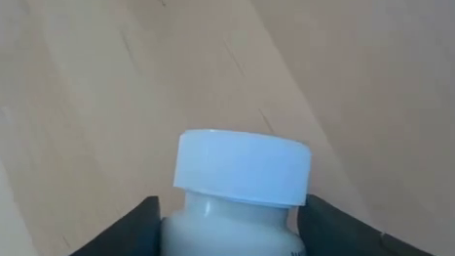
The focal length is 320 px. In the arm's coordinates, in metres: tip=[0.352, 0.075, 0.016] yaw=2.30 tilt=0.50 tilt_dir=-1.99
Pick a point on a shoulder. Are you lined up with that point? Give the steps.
Shoulder: at (229, 232)
Where the gripper would land: (230, 213)
Offset right in the picture: about 0.002 m
Offset up in the picture: about -0.003 m
Picture right, in the arm's axes = (cos(yaw), sin(yaw)) = (cos(2.30), sin(2.30)) = (-0.666, 0.746)
Picture up, in the arm's axes = (-sin(yaw), cos(yaw)) = (-0.746, -0.666)
Move = offset right * picture right + offset up * picture up = 0.002 * (-0.666, 0.746) + (-0.003) * (-0.746, -0.666) = (0.001, 0.003) m
Target = tip + move = (0.352, 0.075) + (0.001, 0.003) = (0.353, 0.078) m
Distance to move = sqrt(0.001^2 + 0.003^2) = 0.003 m
Lined up (within 0.02 m)? 0.003 < 0.02, so yes
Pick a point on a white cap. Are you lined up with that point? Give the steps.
White cap: at (242, 167)
Where the gripper would land: (230, 213)
Offset right in the picture: about 0.006 m
Offset up in the picture: about 0.014 m
Picture right, in the arm's axes = (cos(yaw), sin(yaw)) = (cos(2.30), sin(2.30)) = (-0.666, 0.746)
Picture up, in the arm's axes = (-sin(yaw), cos(yaw)) = (-0.746, -0.666)
Move = offset right * picture right + offset up * picture up = 0.006 * (-0.666, 0.746) + 0.014 * (-0.746, -0.666) = (-0.014, -0.005) m
Target = tip + move = (0.352, 0.075) + (-0.014, -0.005) = (0.338, 0.070) m
Distance to move = sqrt((-0.014)^2 + (-0.005)^2) = 0.015 m
Lined up (within 0.02 m)? 0.015 < 0.02, so yes
